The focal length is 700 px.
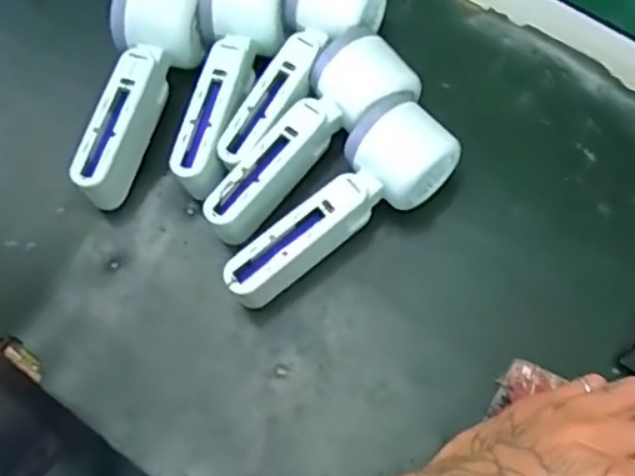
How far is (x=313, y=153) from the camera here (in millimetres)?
474

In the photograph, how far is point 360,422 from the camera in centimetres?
42.0

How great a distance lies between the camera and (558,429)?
32.0cm

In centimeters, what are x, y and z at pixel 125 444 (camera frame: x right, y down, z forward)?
(-11.3, 12.3, 42.5)

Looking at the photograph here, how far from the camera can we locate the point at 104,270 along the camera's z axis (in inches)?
18.60

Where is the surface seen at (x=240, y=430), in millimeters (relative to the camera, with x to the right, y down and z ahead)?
(-45, 115, 422)

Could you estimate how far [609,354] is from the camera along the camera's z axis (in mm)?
424

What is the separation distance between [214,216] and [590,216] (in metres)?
0.249

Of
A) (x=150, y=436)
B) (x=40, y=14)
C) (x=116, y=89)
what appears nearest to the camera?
(x=150, y=436)

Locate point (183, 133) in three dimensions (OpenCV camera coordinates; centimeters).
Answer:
(-8.5, -6.7, 46.3)

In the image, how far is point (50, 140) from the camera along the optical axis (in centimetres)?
58.5

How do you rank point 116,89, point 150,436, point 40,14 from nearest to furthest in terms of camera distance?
1. point 150,436
2. point 116,89
3. point 40,14

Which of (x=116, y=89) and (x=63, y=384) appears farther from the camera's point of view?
(x=116, y=89)

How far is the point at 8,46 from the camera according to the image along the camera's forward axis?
0.582 metres

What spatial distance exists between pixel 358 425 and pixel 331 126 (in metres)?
0.193

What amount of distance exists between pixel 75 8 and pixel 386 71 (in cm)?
27.9

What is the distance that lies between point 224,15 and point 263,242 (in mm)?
171

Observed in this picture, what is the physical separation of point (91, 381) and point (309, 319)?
13.5 centimetres

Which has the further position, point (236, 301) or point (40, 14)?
point (40, 14)

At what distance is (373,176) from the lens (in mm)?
442

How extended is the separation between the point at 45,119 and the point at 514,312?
0.397 meters

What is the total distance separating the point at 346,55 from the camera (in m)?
0.461

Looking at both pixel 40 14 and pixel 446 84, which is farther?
pixel 40 14
